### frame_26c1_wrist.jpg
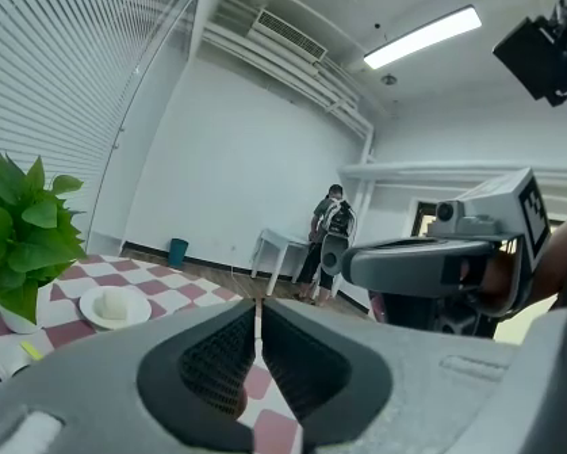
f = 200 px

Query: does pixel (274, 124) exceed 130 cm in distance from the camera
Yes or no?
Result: Yes
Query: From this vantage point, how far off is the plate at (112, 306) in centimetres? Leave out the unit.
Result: 32
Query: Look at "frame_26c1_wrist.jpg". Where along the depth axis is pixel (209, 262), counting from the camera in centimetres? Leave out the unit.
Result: 266
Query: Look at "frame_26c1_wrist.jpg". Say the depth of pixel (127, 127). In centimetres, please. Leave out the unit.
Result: 96
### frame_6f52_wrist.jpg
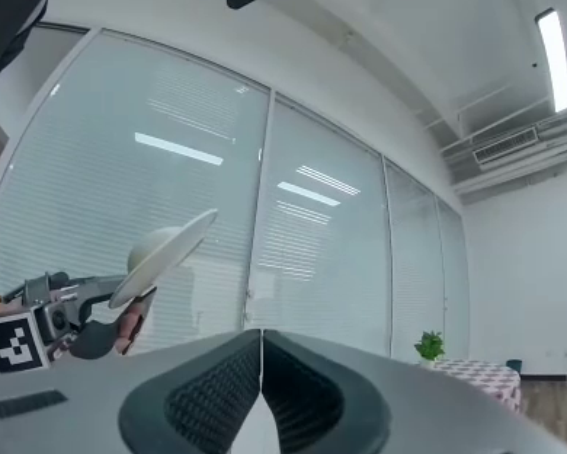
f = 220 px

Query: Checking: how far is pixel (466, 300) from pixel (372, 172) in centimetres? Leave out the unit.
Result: 238
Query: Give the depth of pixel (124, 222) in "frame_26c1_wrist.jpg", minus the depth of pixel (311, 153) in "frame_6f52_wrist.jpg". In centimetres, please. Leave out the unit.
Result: 37
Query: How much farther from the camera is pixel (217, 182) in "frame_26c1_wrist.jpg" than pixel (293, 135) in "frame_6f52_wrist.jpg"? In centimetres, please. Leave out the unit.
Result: 117
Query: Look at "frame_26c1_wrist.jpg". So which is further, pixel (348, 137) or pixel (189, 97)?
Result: pixel (348, 137)
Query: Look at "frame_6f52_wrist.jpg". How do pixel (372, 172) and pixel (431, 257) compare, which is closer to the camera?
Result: pixel (372, 172)
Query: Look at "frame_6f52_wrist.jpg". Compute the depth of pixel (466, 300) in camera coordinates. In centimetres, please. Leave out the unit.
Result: 245
